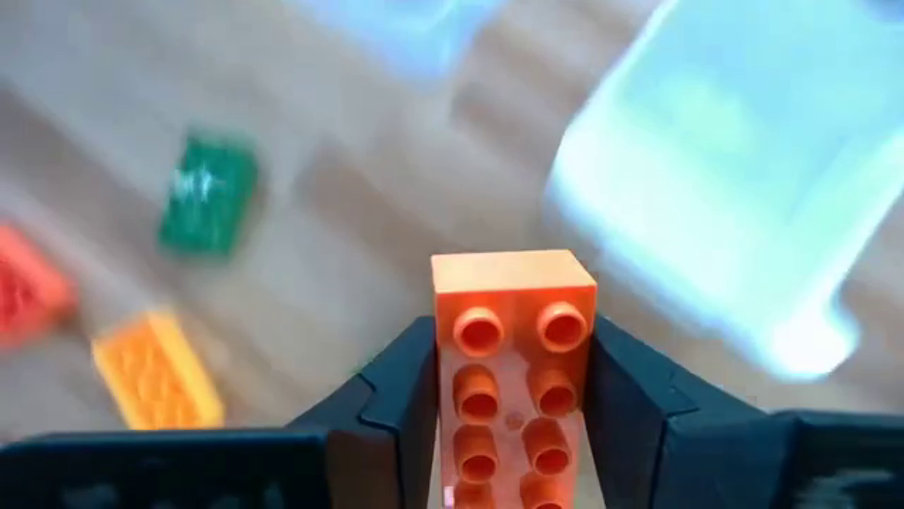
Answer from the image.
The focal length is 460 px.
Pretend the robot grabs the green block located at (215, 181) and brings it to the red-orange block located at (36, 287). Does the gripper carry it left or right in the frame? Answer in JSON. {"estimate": "left"}
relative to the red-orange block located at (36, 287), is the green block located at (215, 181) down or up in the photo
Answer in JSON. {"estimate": "up"}
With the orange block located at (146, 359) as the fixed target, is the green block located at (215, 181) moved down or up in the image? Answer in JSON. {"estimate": "down"}
